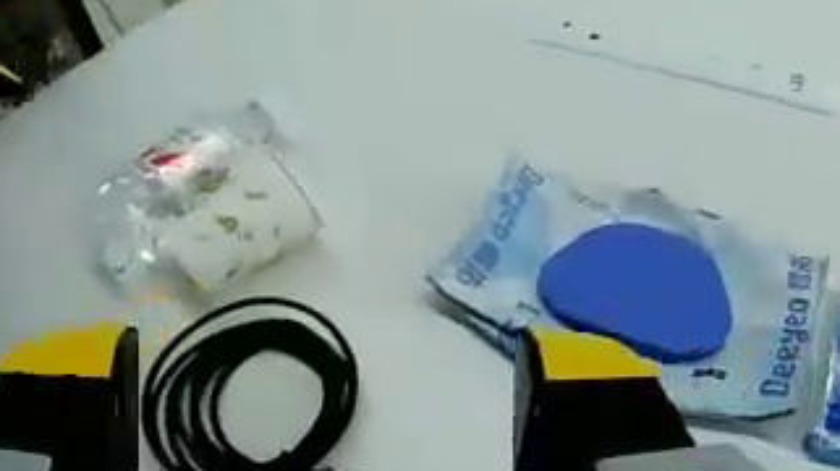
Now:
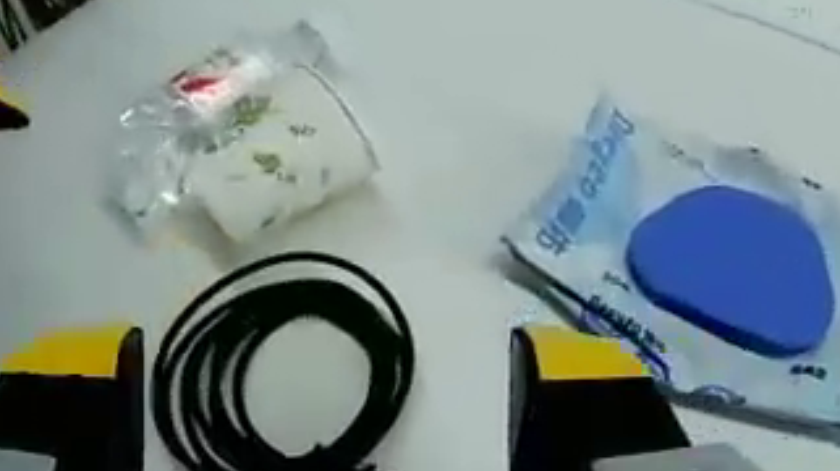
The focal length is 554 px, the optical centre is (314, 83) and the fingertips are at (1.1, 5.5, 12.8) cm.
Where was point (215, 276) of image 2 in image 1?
[189, 320]
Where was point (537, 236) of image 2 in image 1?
[457, 275]
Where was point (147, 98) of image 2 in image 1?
[122, 171]
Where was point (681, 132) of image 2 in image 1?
[589, 180]
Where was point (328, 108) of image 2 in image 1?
[277, 177]
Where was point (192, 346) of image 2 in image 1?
[174, 376]
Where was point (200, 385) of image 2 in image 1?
[182, 407]
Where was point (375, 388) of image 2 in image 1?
[327, 405]
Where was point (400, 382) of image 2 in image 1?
[347, 399]
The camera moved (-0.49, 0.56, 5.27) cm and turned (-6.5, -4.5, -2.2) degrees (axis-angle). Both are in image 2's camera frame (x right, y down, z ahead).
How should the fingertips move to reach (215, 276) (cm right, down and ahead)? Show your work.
In image 1: (189, 320)
Lens distortion: too large to triangulate
Estimated depth ≈ 26.9 cm
Right of the camera ≈ -5.1 cm
Down from the camera ≈ 9.9 cm
Offset = (right, down, depth) - fingertips = (-5.1, 9.9, 26.9) - (1.1, 5.5, 12.8) = (-6.2, 4.4, 14.1) cm
If I closed now, would that point be between the fingertips? no
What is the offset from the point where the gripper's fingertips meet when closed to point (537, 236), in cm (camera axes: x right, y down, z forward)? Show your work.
In image 1: (457, 275)
Lens distortion: too large to triangulate
Estimated depth ≈ 22.2 cm
Right of the camera ≈ 9.8 cm
Down from the camera ≈ 6.7 cm
Offset = (right, down, depth) - fingertips = (9.8, 6.7, 22.2) - (1.1, 5.5, 12.8) = (8.7, 1.2, 9.4) cm
If I closed now, would that point be between the fingertips? no
